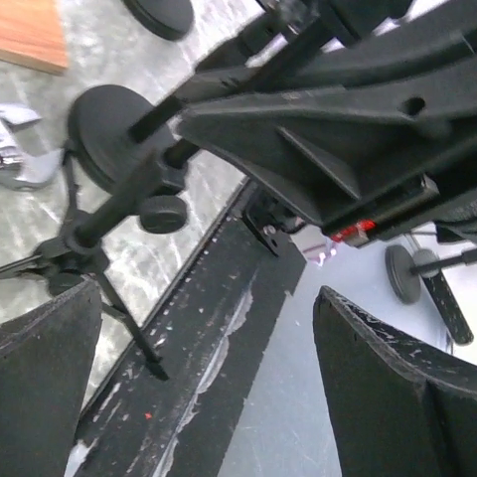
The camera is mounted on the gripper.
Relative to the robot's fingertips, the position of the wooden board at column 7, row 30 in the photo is higher.
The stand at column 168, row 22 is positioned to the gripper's left.
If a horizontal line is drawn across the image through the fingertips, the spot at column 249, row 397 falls below it.
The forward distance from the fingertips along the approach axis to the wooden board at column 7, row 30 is 24.6 cm.
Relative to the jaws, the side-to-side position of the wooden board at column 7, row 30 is 16.1 cm to the left.
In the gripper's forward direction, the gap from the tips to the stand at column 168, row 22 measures 40.8 cm.
